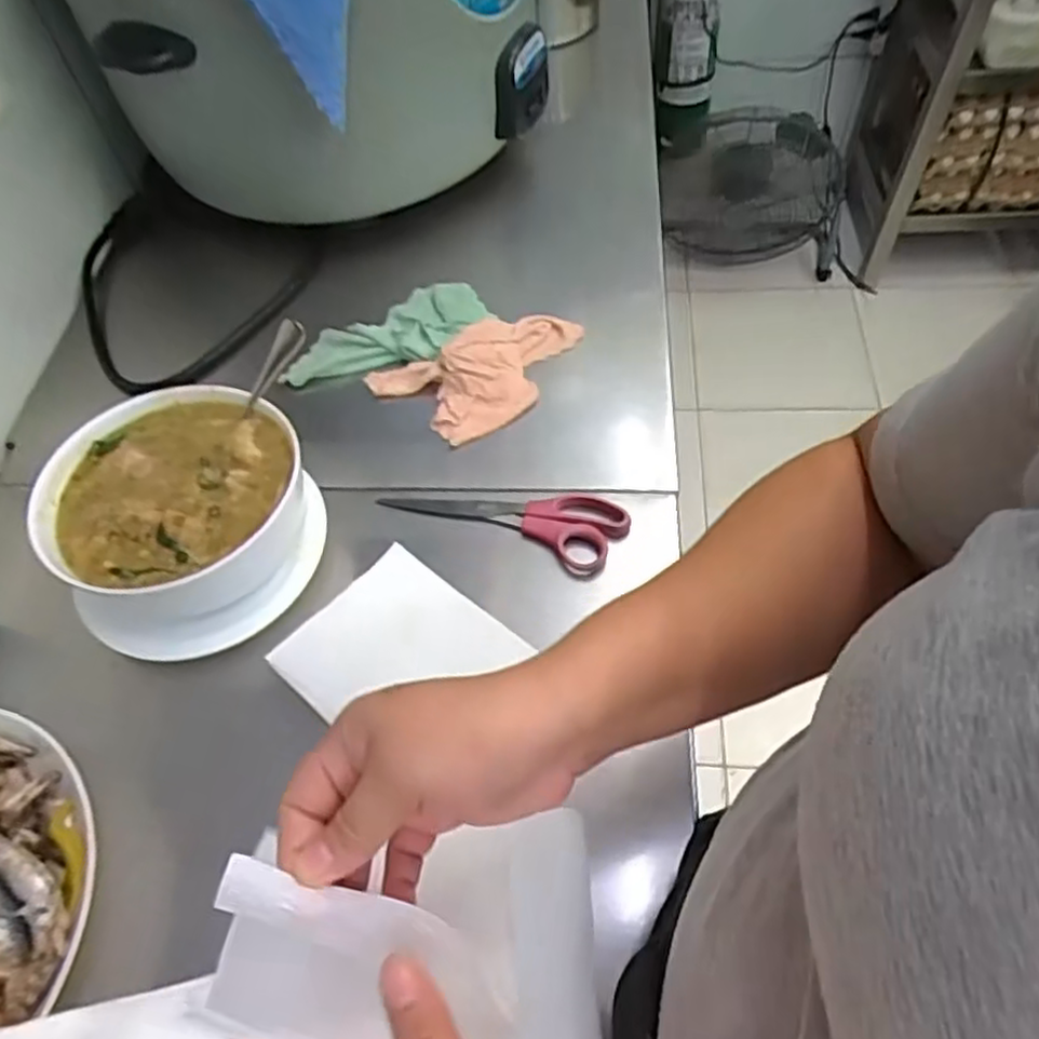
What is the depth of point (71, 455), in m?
0.534
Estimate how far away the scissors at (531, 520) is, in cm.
59.8
